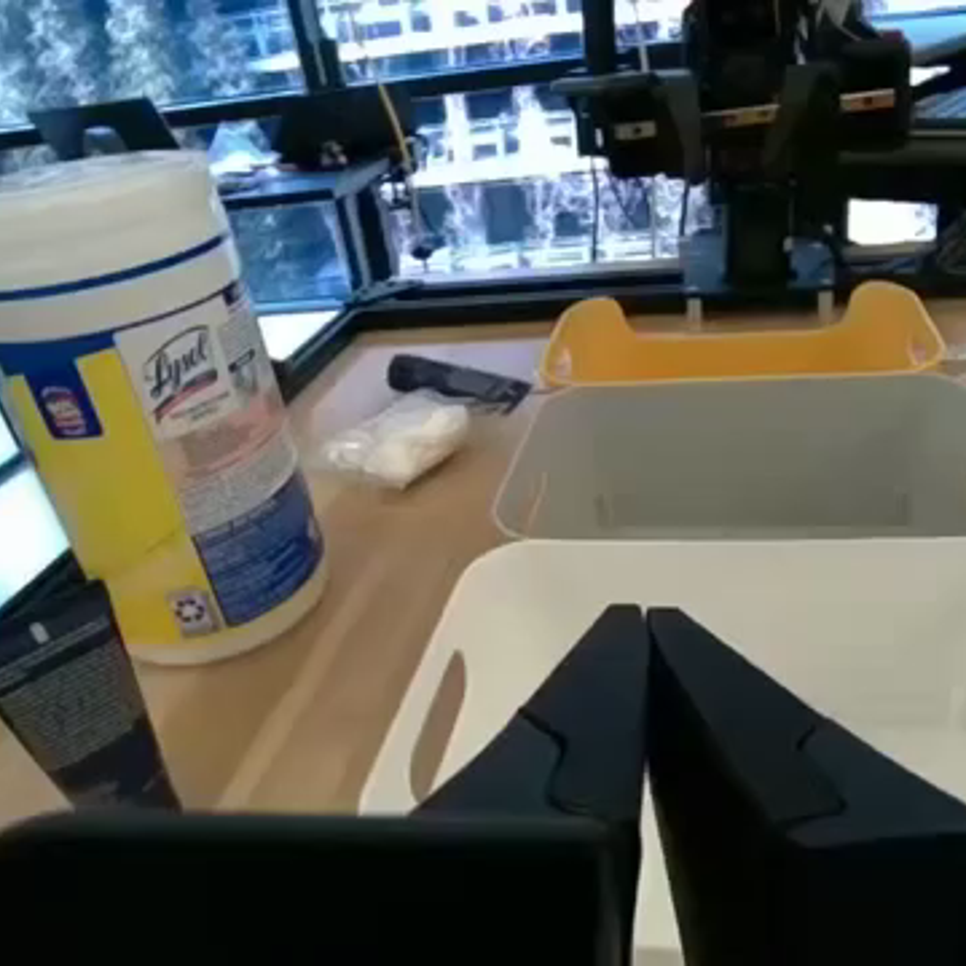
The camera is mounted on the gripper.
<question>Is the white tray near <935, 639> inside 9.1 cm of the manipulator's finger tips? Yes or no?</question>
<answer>no</answer>
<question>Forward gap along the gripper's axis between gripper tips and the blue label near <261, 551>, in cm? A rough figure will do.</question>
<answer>About 26 cm.</answer>
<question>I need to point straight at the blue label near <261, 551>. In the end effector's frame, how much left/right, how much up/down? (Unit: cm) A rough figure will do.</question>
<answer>15 cm to the left, 10 cm down.</answer>
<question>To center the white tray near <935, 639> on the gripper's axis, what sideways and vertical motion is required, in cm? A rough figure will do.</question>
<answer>12 cm to the right, 9 cm down.</answer>
